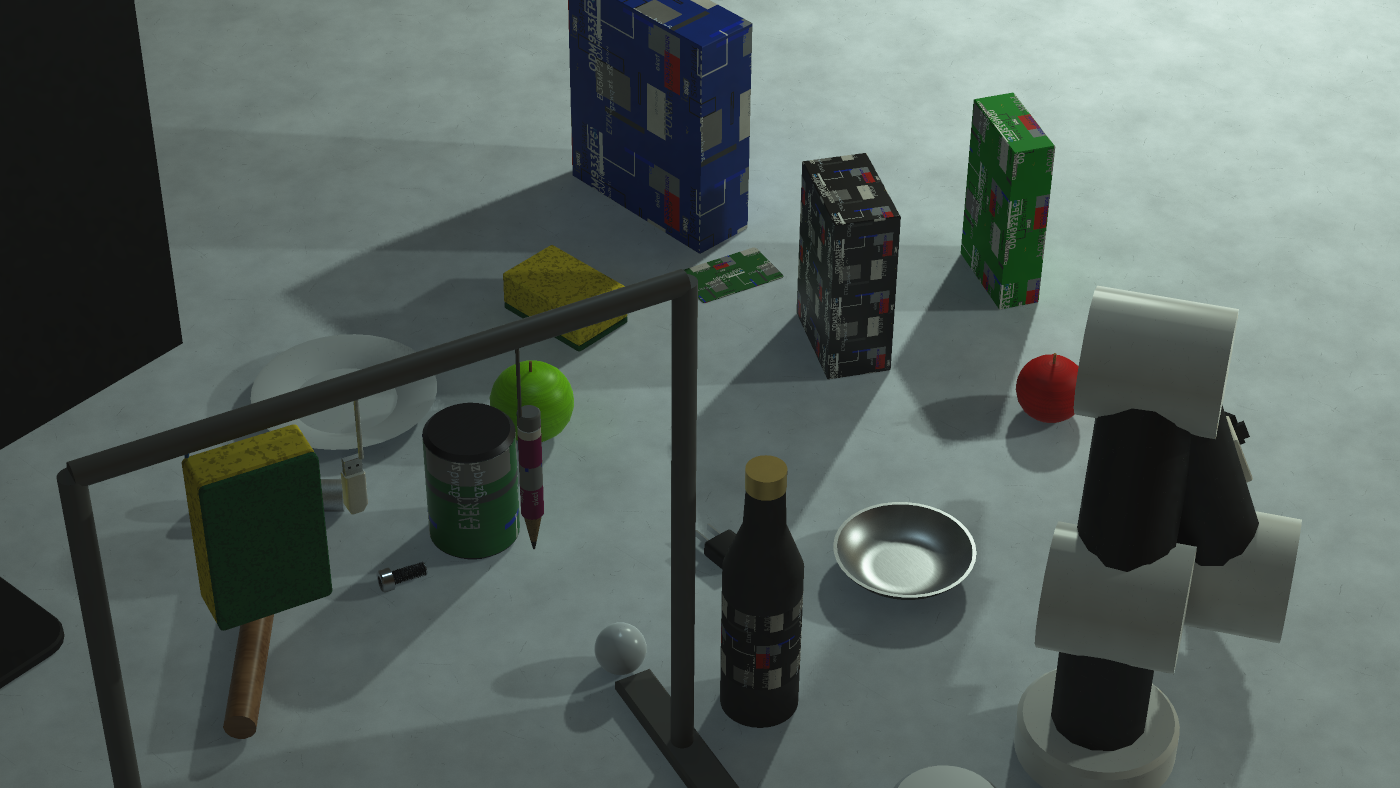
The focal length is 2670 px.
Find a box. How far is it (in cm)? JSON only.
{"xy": [847, 265], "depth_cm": 227.5}
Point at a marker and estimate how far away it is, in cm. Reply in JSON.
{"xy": [530, 469], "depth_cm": 174.4}
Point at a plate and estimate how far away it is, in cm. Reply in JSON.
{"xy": [336, 361], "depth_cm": 235.2}
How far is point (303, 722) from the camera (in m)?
2.02
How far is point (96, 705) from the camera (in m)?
2.03
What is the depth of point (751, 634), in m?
1.96
